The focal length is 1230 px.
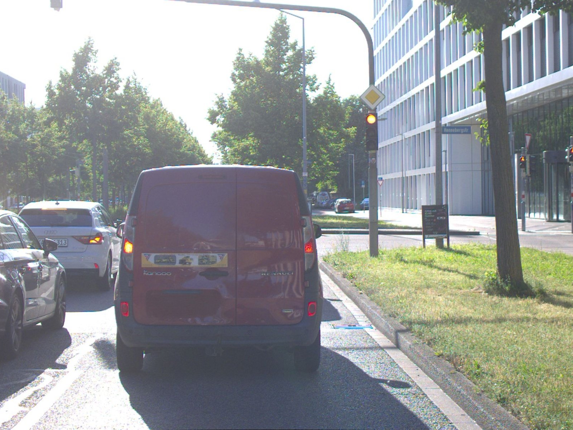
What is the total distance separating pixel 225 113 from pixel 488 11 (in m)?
56.6

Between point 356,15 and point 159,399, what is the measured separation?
60.4ft

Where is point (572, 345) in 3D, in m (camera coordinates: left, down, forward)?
(-2.64, 1.20, 11.38)

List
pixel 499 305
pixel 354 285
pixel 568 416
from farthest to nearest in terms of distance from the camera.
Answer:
pixel 354 285 > pixel 499 305 > pixel 568 416

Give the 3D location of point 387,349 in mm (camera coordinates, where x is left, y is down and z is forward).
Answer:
(-1035, 1360, 12569)

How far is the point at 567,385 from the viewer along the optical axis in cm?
906

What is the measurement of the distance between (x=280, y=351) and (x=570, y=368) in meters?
2.35

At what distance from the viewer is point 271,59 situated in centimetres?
7097

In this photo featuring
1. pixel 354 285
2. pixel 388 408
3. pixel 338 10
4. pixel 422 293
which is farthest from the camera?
pixel 338 10

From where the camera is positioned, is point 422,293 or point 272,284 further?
point 422,293

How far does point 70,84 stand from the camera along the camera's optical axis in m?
72.5

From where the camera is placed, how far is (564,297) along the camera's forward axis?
58.1 ft

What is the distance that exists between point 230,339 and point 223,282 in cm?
47

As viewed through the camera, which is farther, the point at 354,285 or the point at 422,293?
the point at 354,285

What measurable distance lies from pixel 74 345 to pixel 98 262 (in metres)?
6.34

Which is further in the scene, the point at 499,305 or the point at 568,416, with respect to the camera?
the point at 499,305

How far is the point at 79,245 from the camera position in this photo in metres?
18.9

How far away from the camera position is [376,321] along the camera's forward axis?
50.6 ft

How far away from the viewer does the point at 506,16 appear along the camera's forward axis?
1661 centimetres

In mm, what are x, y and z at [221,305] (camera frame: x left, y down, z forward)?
(526, 735, 10006)

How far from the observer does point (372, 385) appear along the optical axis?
32.9ft

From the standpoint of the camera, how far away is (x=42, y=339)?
43.2 feet

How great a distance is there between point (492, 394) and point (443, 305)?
6436mm
